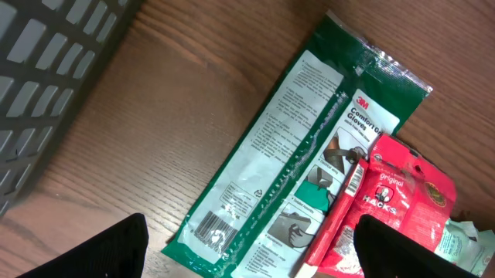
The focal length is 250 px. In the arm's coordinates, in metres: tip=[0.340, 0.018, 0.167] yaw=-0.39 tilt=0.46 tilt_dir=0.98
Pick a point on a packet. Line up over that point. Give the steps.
Packet: at (346, 96)
Where the gripper would land: (233, 170)
Gap right in the image ≈ 0.117 m
Gap up in the image ≈ 0.078 m
Image right, in the arm's axes = (cos(yaw), sin(yaw)) = (cos(-0.39), sin(-0.39)) = (0.925, -0.380)
Image up, in the arm's axes = (-sin(yaw), cos(yaw)) = (0.380, 0.925)
Move = gap right × image right + gap up × image up = 0.117 × (0.925, -0.380) + 0.078 × (0.380, 0.925) = (0.138, 0.028) m
Goal = tip + move = (0.340, 0.018) + (0.138, 0.028) = (0.478, 0.046) m
Distance to move = √(0.138² + 0.028²) = 0.141 m
Lined up before moving (within 0.02 m)? 0.141 ≥ 0.02, so no
